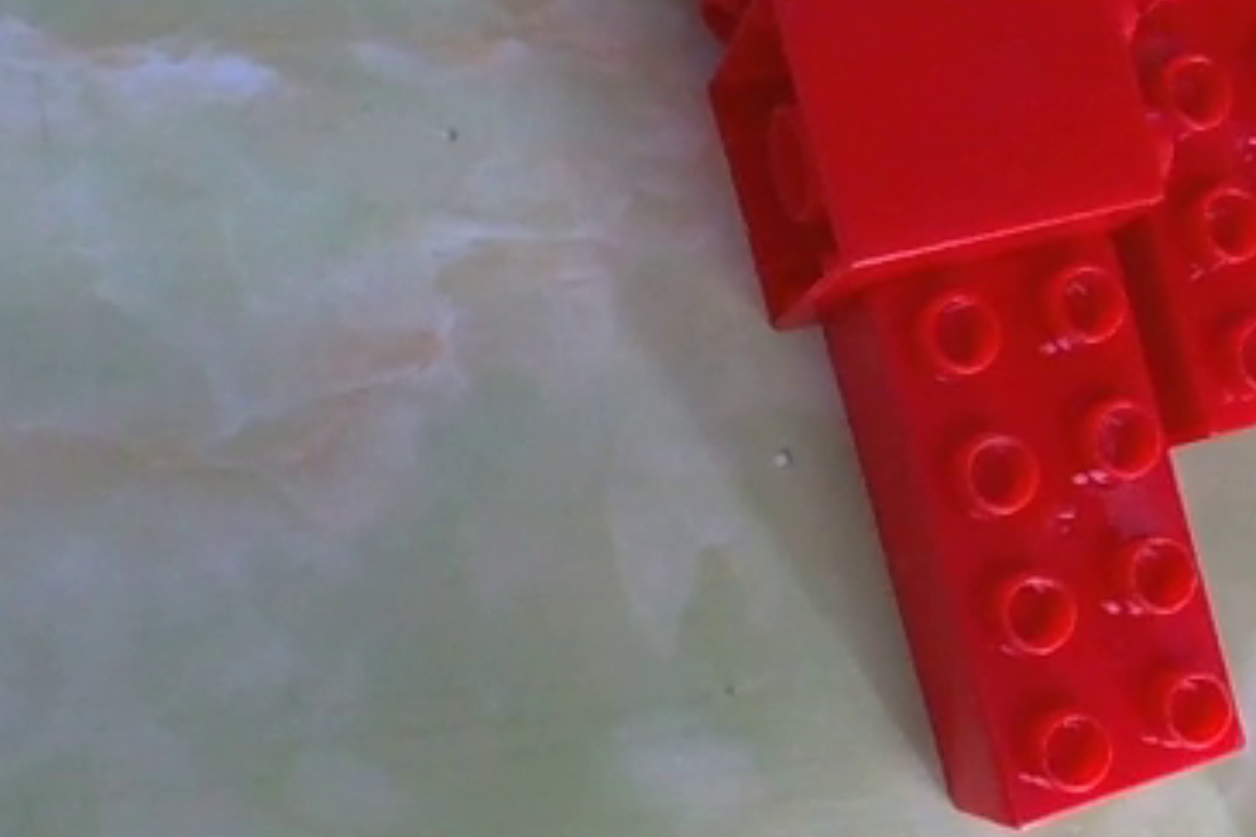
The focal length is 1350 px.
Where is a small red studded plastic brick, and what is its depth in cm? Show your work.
Position in the image: (1048, 581)
Endpoints: (890, 572), (1178, 494)
Apparent size = √((1178 - 890)² + (572 - 494)²) = 298 px
Physical size ≈ 3.5 cm
Depth = focal length × physical size / apparent size = 1350 × 3.5 / 298 = 15.9 cm
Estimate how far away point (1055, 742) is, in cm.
15.2
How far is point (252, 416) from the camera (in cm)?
15.1
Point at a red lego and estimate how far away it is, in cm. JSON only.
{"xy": [924, 101], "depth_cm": 14.0}
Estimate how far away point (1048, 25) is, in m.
0.14
